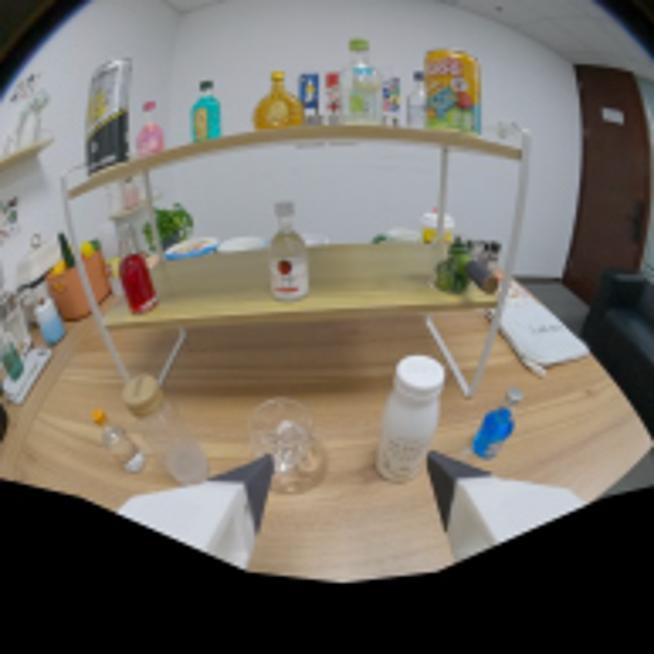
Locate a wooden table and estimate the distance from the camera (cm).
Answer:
(354, 520), 25.5 cm

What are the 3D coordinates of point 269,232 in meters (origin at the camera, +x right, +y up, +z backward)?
(-0.428, 0.692, -2.069)

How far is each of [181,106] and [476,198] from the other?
234.8 centimetres

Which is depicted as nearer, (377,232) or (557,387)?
(557,387)

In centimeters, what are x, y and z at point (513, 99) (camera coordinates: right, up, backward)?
(146.4, 181.5, -143.2)

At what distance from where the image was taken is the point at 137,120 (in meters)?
1.113

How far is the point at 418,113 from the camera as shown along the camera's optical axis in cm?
27.8

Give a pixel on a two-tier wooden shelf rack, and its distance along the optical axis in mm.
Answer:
[371, 282], 335 mm

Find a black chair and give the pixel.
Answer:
(648, 360)

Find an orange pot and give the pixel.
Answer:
(72, 293)

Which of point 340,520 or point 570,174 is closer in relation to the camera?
point 340,520

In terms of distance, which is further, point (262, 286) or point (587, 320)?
point (587, 320)

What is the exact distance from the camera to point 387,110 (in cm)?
158.7

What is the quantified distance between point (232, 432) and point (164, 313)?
0.565 feet

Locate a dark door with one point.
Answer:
[608, 174]

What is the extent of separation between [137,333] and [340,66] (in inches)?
79.29

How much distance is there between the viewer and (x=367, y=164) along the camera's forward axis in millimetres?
1816

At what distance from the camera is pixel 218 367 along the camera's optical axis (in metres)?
0.462

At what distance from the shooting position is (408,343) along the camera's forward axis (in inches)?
19.61

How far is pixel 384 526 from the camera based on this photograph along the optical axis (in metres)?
0.246

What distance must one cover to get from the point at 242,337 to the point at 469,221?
2.172 metres

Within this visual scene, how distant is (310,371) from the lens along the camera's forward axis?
452mm
